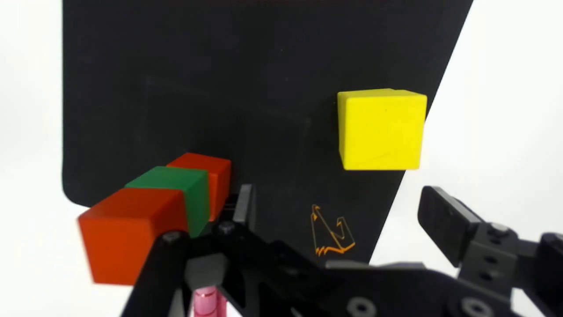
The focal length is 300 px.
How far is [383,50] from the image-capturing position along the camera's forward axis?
0.895 ft

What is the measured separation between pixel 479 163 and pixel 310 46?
0.198 metres

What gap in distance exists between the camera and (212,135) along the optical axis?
31.7cm

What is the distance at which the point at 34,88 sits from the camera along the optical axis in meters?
0.330

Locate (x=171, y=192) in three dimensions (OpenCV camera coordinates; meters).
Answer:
(-0.077, 0.025, 0.220)

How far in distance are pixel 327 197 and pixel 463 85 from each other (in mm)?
165

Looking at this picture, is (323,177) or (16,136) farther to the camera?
(16,136)

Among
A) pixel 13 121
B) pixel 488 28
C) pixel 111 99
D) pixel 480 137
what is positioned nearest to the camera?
pixel 488 28

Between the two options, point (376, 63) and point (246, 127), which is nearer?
point (376, 63)

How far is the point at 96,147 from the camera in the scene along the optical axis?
0.340 m

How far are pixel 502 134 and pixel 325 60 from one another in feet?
0.586

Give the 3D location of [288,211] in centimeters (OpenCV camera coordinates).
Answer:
(1.2, 5.9, 33.2)

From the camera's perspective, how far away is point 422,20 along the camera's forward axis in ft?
0.860

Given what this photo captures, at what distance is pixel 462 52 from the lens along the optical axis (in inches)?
10.45

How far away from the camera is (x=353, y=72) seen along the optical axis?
282mm

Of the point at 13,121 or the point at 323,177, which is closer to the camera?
the point at 323,177

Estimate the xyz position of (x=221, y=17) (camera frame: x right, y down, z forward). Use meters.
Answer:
(-0.052, -0.132, 0.283)

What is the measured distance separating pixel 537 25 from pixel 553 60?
1.31 inches

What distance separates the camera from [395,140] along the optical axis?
0.196m

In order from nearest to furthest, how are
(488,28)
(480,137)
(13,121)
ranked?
(488,28)
(480,137)
(13,121)

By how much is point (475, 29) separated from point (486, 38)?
1.3 centimetres

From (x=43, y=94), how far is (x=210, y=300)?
0.300m

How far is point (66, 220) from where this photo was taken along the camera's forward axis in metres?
0.378
